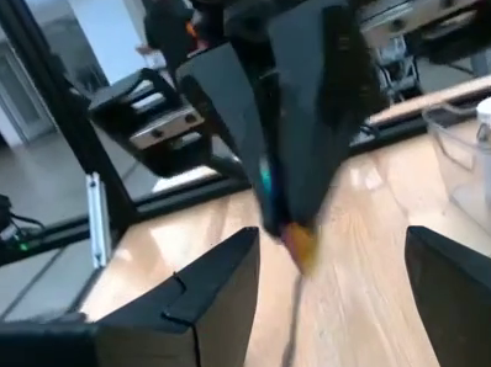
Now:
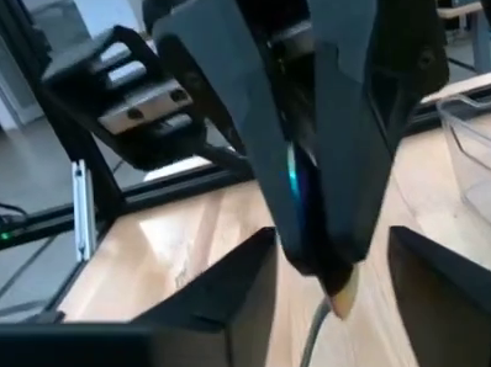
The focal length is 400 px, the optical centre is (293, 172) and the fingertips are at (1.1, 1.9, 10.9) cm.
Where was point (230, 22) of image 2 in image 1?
[230, 65]
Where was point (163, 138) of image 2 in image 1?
[178, 151]
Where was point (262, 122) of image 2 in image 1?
[252, 138]
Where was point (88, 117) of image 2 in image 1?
[121, 137]
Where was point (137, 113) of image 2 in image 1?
[158, 133]
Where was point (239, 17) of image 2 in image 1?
[237, 61]
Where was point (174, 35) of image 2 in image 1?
[192, 76]
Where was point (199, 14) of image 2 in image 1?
[209, 60]
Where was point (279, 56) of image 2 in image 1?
[268, 85]
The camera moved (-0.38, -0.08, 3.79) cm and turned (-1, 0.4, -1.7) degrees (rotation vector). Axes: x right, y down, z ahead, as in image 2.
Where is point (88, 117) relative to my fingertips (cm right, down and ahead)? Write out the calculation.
In image 1: (121, 137)
Lens distortion: small
Corrected for the turn = (121, 137) rotated by (1, -0.4, 1.7) degrees = (119, 125)
Shift in x = 119 − 88 = 31 px
Pixels from centre = 119 − 293 = -174 px
Depth = (focal length × move right − pixels from centre × move ahead) ÷ shift = (400 × (-0.38) − (-174) × 3.79) ÷ 31 = (-152 − (-659.46)) ÷ 31 = 507.46 ÷ 31 = 16.4 cm
Right of the camera = (x − centre x) × depth ÷ focal length = (88 − 293) × 16.4 ÷ 400 = -8.4 cm
Down from the camera = (y − centre y) × depth ÷ focal length = (117 − 172) × 16.4 ÷ 400 = -2.3 cm
Offset = (right, down, depth) − fingertips = (-8.4, -2.3, 16.4) − (1.1, 1.9, 10.9) = (-9.5, -4.2, 5.5) cm
Would the fingertips close on that exact spot? no
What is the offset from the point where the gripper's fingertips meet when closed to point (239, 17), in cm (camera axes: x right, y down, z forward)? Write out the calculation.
In image 1: (237, 61)
Lens distortion: small
Corrected for the turn = (237, 61) rotated by (1, -0.4, 1.7) degrees = (237, 52)
Shift in y = 52 − 17 = 35 px
Pixels from centre = 52 − 172 = -120 px
Depth = (focal length × move down − pixels from centre × move ahead) ÷ shift = (400 × (-0.08) − (-120) × 3.79) ÷ 35 = (-32 − (-454.8)) ÷ 35 = 422.8 ÷ 35 = 12.1 cm
Right of the camera = (x − centre x) × depth ÷ focal length = (239 − 293) × 12.1 ÷ 400 = -1.6 cm
Down from the camera = (y − centre y) × depth ÷ focal length = (17 − 172) × 12.1 ÷ 400 = -4.7 cm
Offset = (right, down, depth) − fingertips = (-1.6, -4.7, 12.1) − (1.1, 1.9, 10.9) = (-2.7, -6.6, 1.2) cm
Would the fingertips close on that exact spot? no
